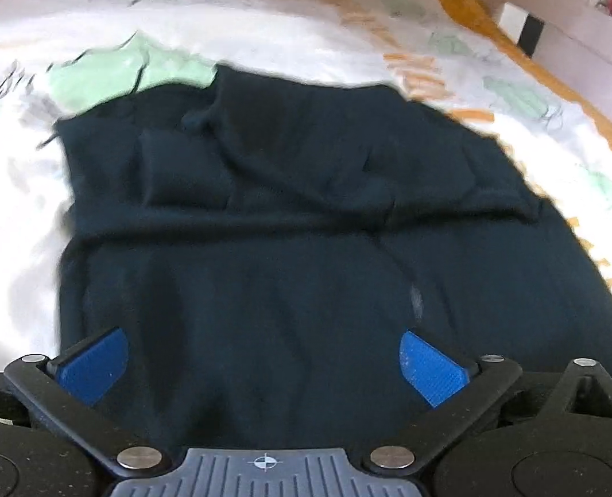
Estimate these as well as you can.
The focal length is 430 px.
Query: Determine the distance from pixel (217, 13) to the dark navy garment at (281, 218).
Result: approx. 0.480 meters
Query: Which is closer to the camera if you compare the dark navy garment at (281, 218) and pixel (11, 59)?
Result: the dark navy garment at (281, 218)
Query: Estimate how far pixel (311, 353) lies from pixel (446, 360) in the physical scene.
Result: approx. 0.119 meters
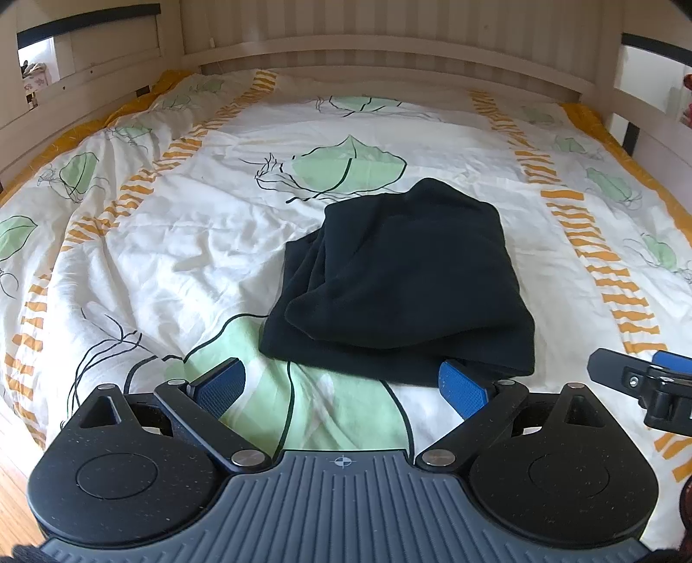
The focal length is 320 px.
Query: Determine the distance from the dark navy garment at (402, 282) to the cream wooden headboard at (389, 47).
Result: approx. 1.169 meters
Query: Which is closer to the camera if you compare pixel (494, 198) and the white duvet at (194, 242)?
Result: the white duvet at (194, 242)
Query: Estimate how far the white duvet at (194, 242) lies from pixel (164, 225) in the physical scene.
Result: approx. 0.089 meters
